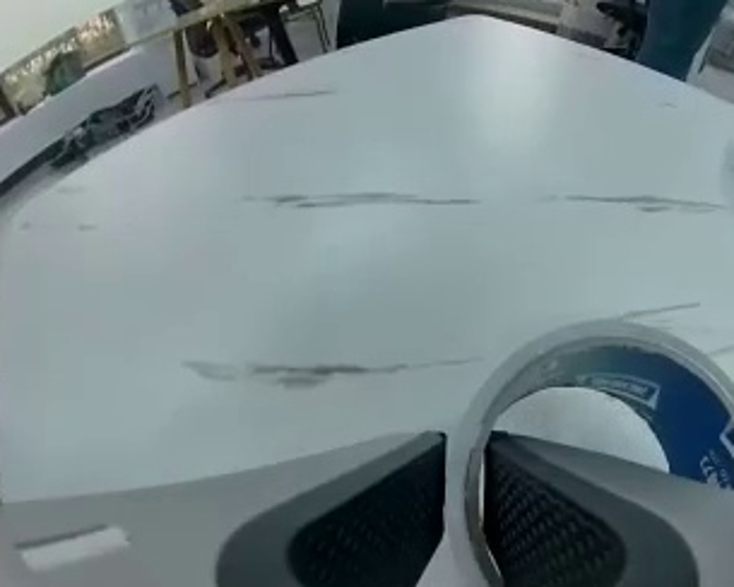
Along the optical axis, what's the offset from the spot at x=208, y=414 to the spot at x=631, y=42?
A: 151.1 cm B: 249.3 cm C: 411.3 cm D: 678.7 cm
A
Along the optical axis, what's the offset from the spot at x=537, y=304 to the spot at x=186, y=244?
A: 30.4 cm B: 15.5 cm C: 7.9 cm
C
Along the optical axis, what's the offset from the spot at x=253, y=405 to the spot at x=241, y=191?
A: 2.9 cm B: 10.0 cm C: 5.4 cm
B
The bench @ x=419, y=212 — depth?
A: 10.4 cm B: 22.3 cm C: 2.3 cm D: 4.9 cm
B
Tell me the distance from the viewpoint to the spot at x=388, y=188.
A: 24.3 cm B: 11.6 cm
A
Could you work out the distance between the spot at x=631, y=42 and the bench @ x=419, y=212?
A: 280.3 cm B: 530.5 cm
A
